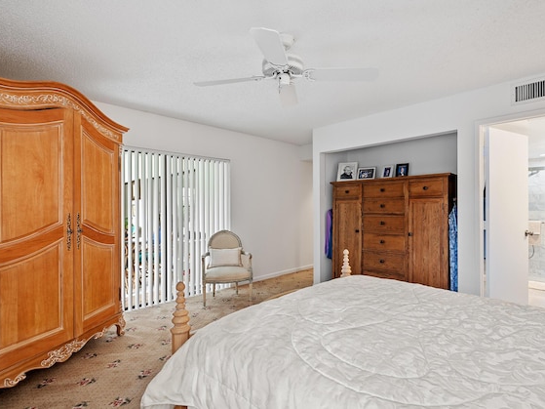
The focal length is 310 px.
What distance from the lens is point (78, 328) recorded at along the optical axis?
99.2 inches

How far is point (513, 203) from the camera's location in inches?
135

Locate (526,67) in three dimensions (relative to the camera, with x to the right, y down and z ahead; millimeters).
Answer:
(2287, -1225, 2701)

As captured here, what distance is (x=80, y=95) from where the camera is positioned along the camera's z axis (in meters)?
2.51

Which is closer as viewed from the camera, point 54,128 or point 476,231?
point 54,128

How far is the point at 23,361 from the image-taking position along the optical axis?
2162 millimetres

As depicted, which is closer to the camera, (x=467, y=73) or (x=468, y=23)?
(x=468, y=23)

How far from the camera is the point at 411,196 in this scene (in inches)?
150

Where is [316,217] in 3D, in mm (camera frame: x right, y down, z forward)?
(703, 202, 4895)

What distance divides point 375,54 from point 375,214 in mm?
2255

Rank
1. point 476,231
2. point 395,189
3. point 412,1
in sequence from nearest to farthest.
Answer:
point 412,1 → point 476,231 → point 395,189

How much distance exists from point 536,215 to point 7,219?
7.15 meters

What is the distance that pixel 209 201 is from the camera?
15.3ft

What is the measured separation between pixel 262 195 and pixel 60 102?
3.46 meters

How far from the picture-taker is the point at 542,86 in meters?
2.82

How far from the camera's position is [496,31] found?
213 cm

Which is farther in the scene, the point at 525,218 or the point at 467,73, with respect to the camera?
the point at 525,218

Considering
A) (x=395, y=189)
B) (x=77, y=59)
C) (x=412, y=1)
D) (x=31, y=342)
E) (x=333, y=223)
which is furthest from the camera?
(x=333, y=223)

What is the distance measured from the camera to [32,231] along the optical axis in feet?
7.32

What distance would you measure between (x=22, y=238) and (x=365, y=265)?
371 cm

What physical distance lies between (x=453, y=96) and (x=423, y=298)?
257 centimetres

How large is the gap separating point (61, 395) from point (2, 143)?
5.71ft

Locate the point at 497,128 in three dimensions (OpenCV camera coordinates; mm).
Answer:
(2450, -825, 3279)
